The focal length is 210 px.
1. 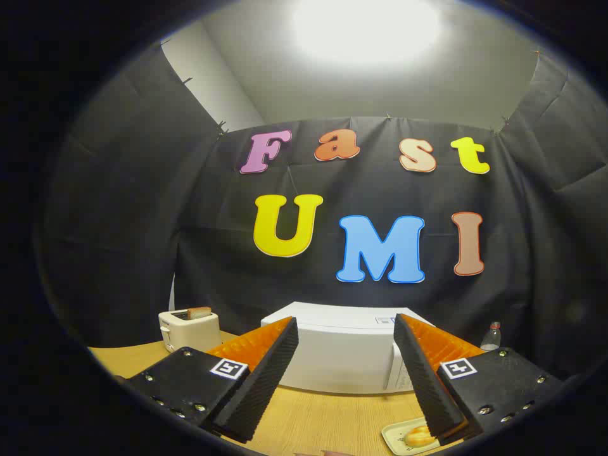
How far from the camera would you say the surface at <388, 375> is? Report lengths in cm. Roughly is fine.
31
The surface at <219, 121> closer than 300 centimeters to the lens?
yes
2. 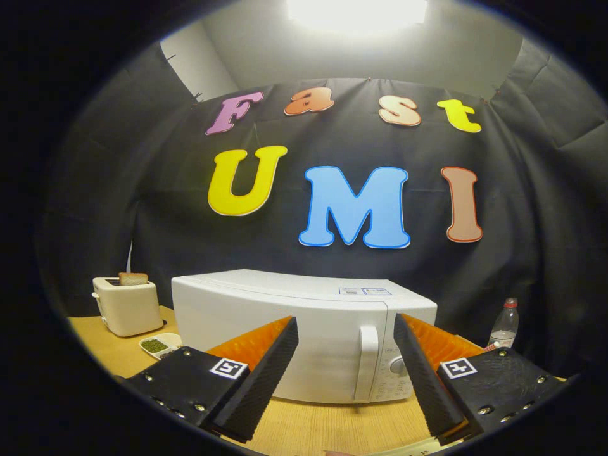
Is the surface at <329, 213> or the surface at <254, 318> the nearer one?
surface at <254, 318>
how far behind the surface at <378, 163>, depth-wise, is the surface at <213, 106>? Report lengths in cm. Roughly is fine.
30
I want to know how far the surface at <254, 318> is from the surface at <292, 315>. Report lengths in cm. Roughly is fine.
5
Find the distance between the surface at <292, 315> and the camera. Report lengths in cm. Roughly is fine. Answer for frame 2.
23
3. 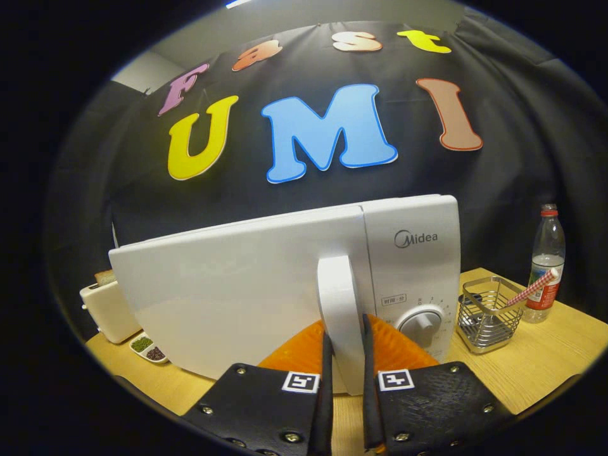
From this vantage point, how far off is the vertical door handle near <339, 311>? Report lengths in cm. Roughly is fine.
10
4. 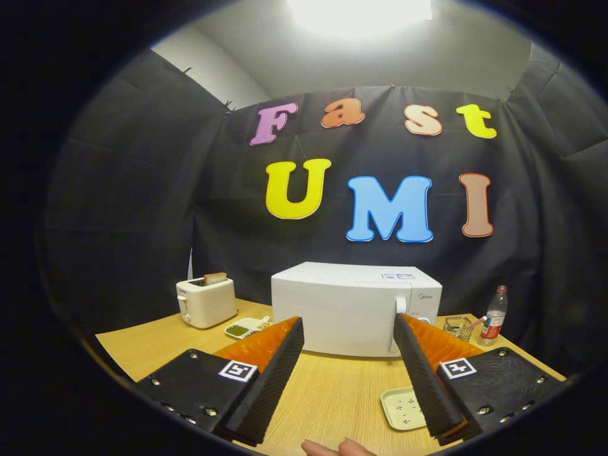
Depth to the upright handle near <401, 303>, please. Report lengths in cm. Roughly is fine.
37
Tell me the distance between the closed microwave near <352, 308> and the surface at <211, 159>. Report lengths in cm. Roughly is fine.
117
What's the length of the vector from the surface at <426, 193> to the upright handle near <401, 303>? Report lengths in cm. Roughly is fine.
54
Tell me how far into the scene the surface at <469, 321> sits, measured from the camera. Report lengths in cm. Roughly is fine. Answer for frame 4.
38
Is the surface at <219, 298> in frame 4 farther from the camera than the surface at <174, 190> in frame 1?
no
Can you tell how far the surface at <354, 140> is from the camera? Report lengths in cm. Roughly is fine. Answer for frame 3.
45
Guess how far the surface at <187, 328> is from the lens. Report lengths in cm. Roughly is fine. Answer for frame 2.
25
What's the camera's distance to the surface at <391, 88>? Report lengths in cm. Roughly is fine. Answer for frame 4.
83
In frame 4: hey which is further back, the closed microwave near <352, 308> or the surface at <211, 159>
surface at <211, 159>
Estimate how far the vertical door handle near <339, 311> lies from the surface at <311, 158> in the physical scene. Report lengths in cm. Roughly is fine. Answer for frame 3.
45
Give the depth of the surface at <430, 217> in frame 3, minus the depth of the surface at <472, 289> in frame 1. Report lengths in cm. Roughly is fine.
-45
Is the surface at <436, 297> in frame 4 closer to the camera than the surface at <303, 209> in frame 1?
yes
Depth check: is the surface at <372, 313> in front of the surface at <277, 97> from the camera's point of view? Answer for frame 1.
yes
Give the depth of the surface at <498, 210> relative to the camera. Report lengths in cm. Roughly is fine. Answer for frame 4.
55
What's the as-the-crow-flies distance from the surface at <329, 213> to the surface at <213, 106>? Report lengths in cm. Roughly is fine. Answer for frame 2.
105
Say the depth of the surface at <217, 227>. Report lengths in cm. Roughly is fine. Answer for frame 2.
69
